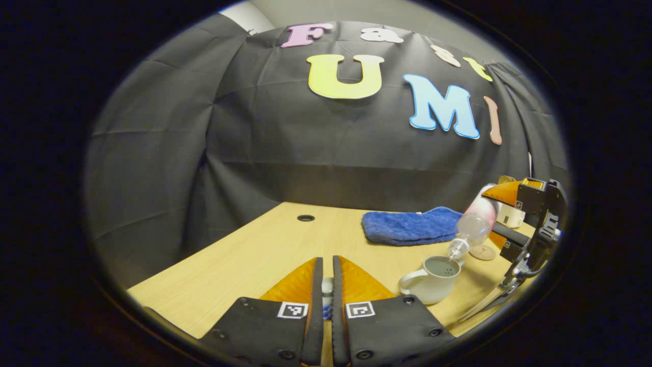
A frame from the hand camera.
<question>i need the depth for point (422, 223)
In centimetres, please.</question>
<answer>I'd say 41.0 centimetres.</answer>
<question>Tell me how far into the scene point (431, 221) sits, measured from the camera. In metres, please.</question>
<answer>0.412 metres, roughly.</answer>
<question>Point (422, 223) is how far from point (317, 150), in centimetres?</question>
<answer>46.4 centimetres</answer>
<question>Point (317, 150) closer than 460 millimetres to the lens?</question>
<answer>nope</answer>
